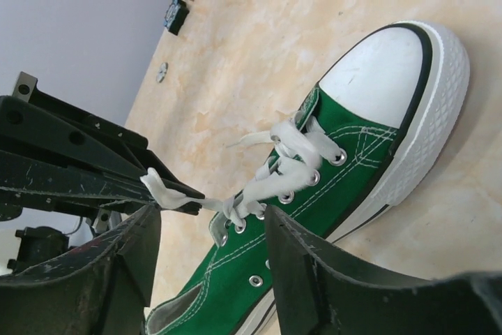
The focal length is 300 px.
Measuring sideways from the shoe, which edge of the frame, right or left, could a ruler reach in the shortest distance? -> right
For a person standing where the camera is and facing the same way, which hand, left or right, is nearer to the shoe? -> right
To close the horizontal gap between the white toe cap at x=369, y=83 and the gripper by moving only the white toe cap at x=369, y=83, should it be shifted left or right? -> left
